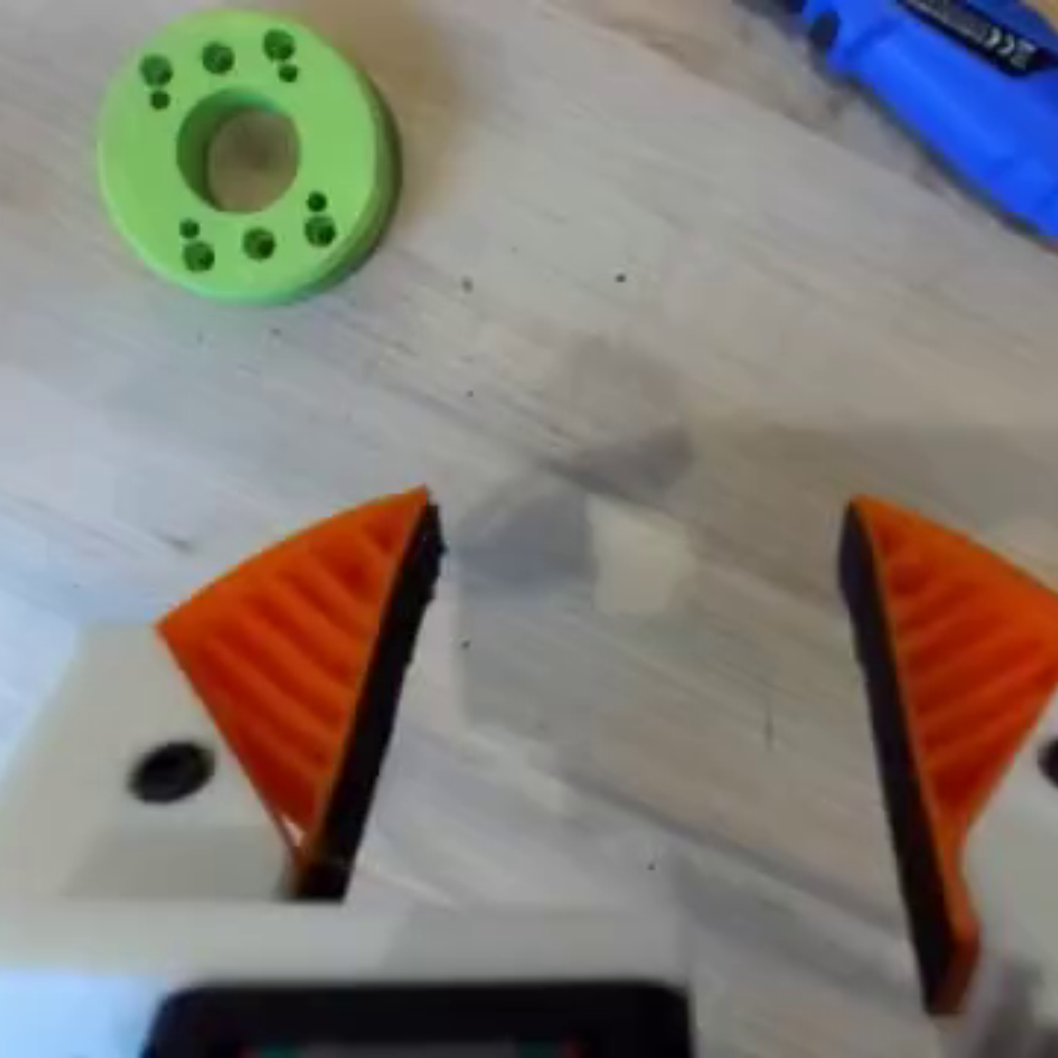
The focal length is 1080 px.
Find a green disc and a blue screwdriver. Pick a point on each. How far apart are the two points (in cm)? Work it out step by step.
Green disc: pixel (227, 63), depth ~ 33.5 cm
Blue screwdriver: pixel (991, 86), depth ~ 30.5 cm
Offset in the image plane ~ 22.8 cm
Depth offset = 33.5 - 30.5 = 3.0 cm
Distance = sqrt(offset in the image plane**2 + depth offset**2) = sqrt(22.8**2 + 3.0**2) = 23.0 cm
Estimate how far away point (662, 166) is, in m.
0.348
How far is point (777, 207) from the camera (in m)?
0.348
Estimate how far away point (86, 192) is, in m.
0.349
